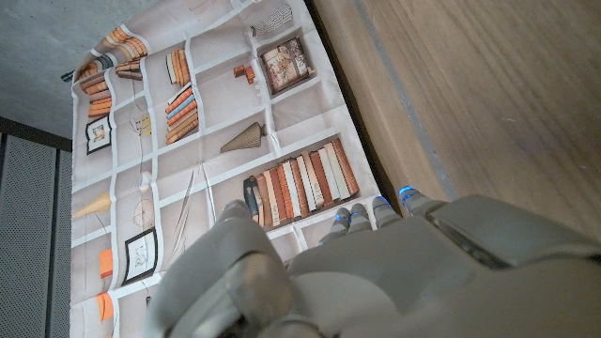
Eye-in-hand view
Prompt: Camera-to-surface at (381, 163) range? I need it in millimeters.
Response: 442 mm

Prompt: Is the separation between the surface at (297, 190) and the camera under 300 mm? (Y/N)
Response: N

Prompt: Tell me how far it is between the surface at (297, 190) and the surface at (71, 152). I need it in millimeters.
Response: 1609 mm

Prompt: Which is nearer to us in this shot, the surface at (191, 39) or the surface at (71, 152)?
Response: The surface at (191, 39)

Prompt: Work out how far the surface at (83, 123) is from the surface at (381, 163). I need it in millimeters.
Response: 943 mm

